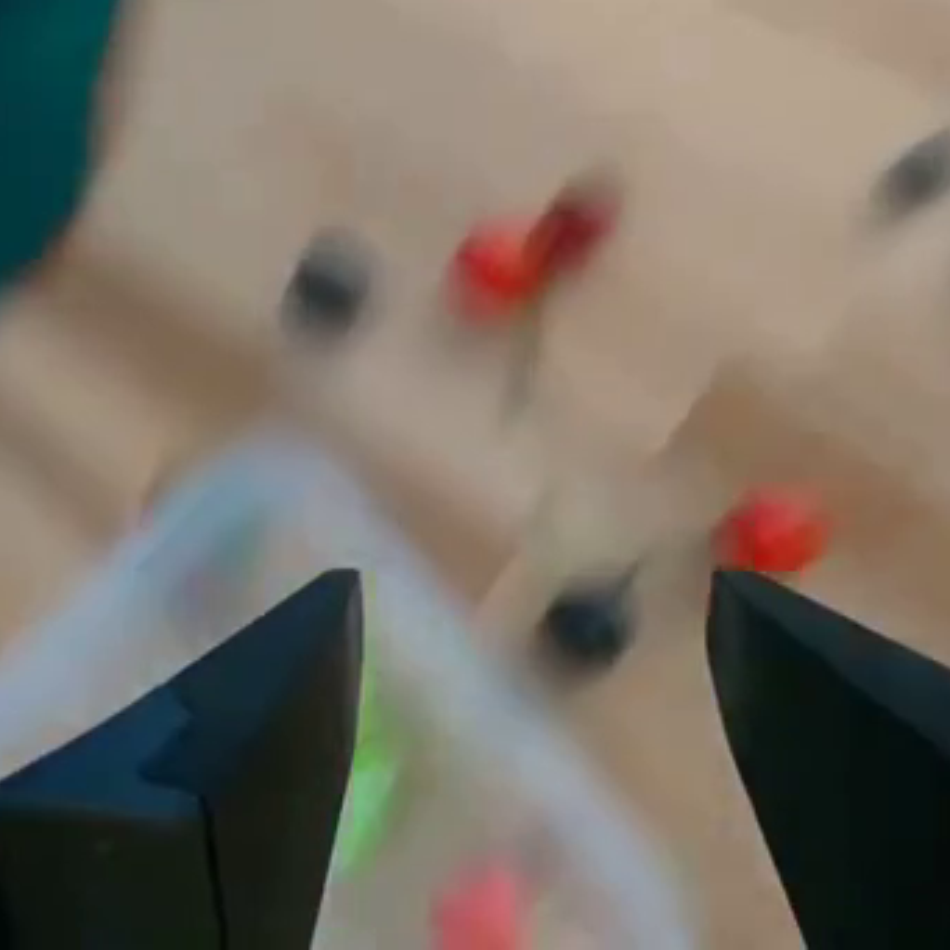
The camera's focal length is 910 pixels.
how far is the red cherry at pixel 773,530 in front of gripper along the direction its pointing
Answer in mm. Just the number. 120
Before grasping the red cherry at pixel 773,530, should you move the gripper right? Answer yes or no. Yes
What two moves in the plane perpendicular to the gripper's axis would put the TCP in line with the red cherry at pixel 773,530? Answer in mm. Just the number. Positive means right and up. [73, -47]
